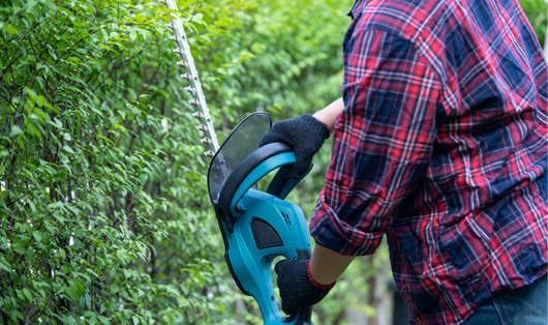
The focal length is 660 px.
i need the depth for the shirt cuff located at x=341, y=233 About 1082 millimeters.
Find the distance between the transparent hand guard located at x=236, y=150 and the camera. About 1475 millimeters.
farther from camera: the trimmer handle located at x=253, y=176 than the spot at x=509, y=120? Yes.
How far away does the shirt sleeve located at x=376, y=140 sit from the point where this was shot? About 1033 millimeters.
Please determine whether the spot at x=323, y=206 is closer to the camera than the black glove located at x=299, y=139. Yes.
Distance between the transparent hand guard located at x=236, y=150 and the black glove located at x=299, y=139 please About 228 millimeters.
